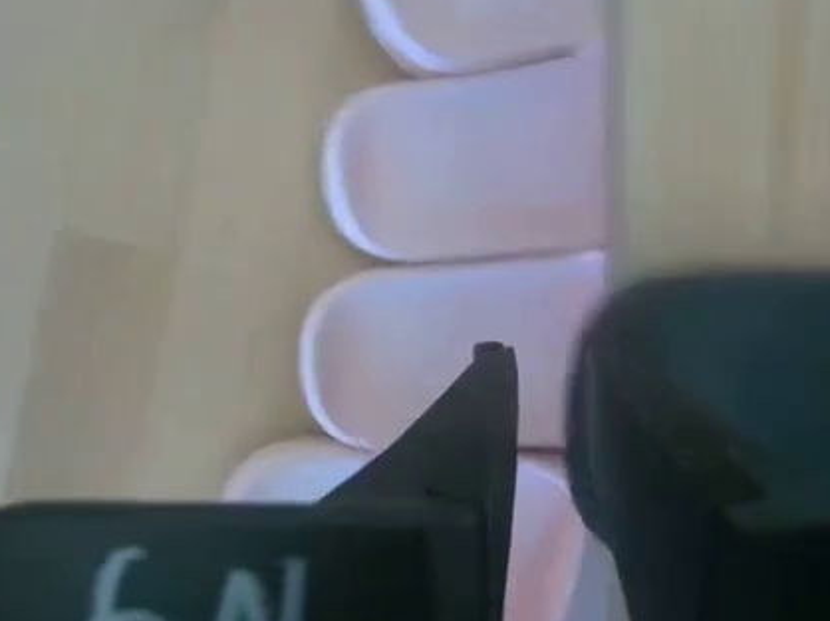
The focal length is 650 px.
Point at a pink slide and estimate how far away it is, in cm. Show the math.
Location: (461, 157)
Edges: (458, 80), (473, 256)
Span in pixels = sqrt((473 - 458)^2 + (256 - 80)^2) = 177 px
Physical span: about 7.9 cm
Distance from the camera = focal length * physical span / span in pixels = 650 * 7.9 / 177 = 29.0 cm
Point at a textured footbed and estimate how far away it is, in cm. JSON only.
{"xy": [294, 471], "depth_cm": 27.1}
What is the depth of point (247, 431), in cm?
28.1
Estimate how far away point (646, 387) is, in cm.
9.2
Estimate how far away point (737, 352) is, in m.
0.175
